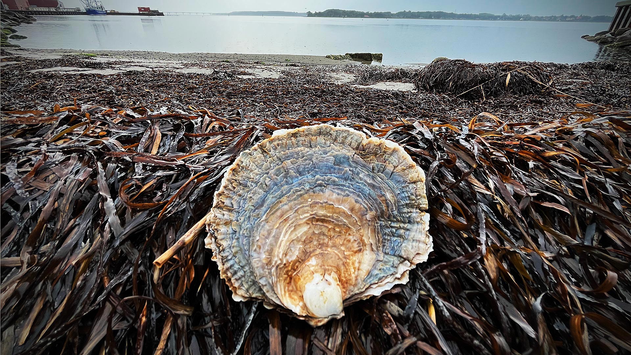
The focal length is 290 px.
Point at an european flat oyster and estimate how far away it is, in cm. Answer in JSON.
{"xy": [319, 221], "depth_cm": 11.9}
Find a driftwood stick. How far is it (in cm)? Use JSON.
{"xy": [181, 242], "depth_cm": 11.1}
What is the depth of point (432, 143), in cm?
16.4
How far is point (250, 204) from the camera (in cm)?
11.6
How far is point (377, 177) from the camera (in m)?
0.121
